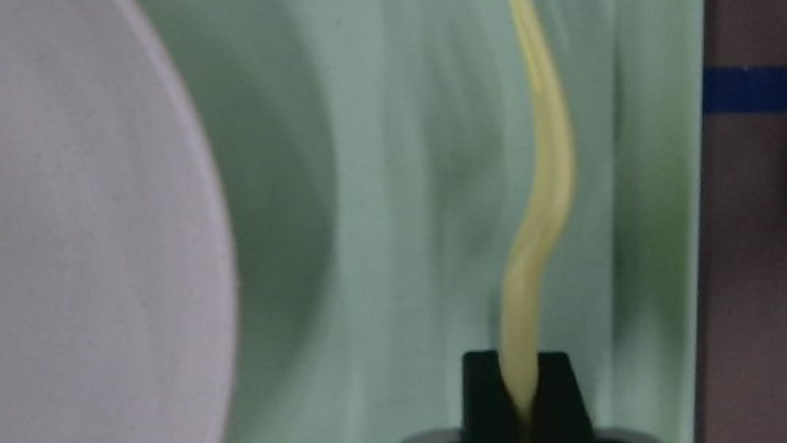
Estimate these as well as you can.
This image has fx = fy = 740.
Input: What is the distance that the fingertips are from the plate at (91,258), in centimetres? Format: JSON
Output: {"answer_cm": 9.6}
